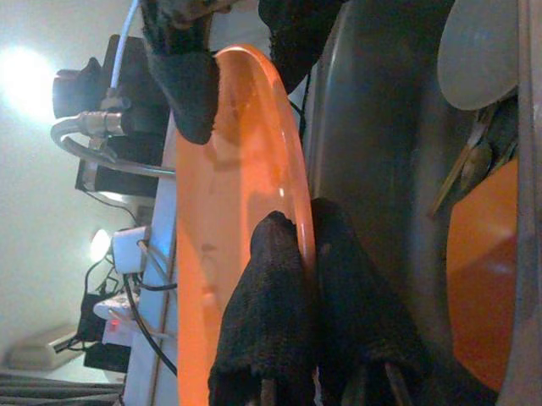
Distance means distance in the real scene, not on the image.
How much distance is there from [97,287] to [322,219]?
0.592m

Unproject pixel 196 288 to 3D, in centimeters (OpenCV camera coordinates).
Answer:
(-5.4, 6.0, 24.1)

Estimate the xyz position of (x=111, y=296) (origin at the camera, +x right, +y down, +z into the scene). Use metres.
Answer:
(-0.271, 0.155, 0.570)

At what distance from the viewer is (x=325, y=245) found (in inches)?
2.96

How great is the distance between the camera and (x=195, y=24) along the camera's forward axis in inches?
4.26

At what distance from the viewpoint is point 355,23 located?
461mm

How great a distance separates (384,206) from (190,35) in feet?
1.431

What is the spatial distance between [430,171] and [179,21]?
0.463 meters

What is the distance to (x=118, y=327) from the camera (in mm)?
549

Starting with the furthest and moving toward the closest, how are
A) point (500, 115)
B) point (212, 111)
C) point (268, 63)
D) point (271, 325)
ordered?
point (500, 115) → point (212, 111) → point (268, 63) → point (271, 325)

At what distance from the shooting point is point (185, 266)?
0.256 m

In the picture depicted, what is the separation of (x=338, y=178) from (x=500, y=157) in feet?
0.658

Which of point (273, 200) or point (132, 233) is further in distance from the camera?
point (132, 233)

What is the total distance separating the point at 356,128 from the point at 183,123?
40.5 centimetres

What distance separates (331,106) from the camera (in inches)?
20.18

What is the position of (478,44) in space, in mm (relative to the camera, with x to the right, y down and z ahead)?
(230, -179, 383)

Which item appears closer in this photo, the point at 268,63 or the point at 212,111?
the point at 268,63

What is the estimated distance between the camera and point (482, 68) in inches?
14.80

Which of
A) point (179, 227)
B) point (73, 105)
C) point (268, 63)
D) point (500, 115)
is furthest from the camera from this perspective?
point (73, 105)

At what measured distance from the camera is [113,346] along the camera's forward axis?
56.0 centimetres

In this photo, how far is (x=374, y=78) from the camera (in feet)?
1.641

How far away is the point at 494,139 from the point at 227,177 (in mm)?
362
